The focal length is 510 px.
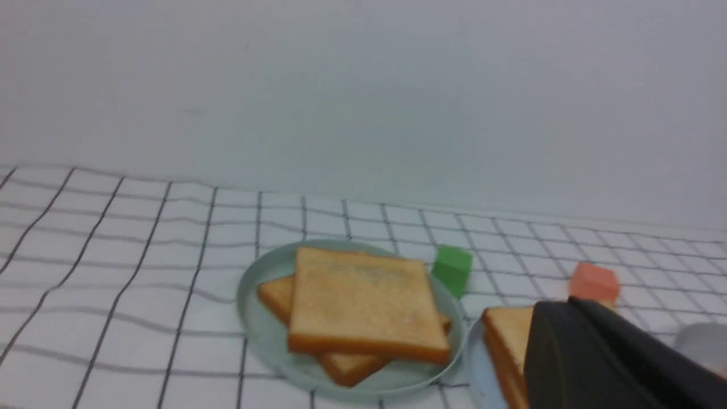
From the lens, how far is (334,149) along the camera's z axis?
0.573m

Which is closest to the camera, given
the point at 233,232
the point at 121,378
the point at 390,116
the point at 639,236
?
the point at 121,378

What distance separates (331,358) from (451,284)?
6.38 inches

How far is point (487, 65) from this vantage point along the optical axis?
0.554 metres

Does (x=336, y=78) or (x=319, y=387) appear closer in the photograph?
(x=319, y=387)

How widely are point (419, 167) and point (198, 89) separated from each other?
258 millimetres

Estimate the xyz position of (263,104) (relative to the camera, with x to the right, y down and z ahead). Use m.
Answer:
(-0.107, -0.110, 0.532)

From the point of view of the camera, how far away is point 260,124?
0.543 metres

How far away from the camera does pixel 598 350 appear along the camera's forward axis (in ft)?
0.313

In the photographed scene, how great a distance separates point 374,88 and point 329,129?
2.60 inches

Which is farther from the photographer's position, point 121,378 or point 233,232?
point 233,232

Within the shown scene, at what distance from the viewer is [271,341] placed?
1.265 feet

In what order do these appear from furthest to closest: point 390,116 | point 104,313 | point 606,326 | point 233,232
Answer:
point 390,116 → point 233,232 → point 104,313 → point 606,326

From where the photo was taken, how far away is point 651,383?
8.7cm

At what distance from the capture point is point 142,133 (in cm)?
52.6

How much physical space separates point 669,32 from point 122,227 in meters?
0.609

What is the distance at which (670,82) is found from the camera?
608 millimetres

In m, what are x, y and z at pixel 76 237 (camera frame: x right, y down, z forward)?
(-0.248, 0.023, 0.442)

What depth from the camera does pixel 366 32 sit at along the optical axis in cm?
51.2

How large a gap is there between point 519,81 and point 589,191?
7.79 inches

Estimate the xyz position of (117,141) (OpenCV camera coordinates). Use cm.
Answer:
(-25.3, -7.1, 52.6)

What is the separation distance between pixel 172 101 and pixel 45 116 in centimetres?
12.0

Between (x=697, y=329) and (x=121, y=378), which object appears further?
(x=697, y=329)
